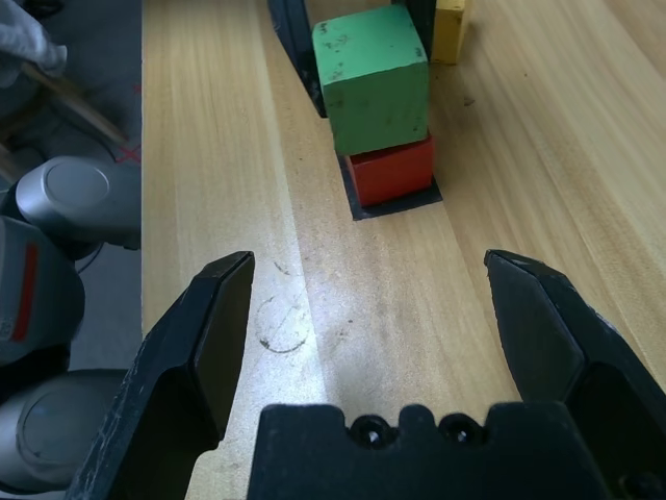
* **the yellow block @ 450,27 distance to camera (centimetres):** 23
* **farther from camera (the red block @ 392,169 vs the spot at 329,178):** spot at 329,178
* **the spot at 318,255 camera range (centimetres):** 21
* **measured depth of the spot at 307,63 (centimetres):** 17
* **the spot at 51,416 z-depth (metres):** 0.32
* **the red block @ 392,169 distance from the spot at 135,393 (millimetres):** 154
